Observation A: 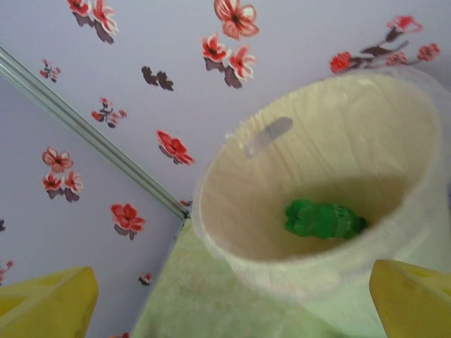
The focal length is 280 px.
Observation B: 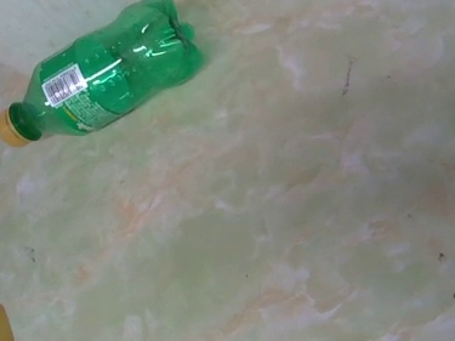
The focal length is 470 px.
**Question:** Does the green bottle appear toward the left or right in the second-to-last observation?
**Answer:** right

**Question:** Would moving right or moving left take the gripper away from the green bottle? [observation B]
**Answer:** right

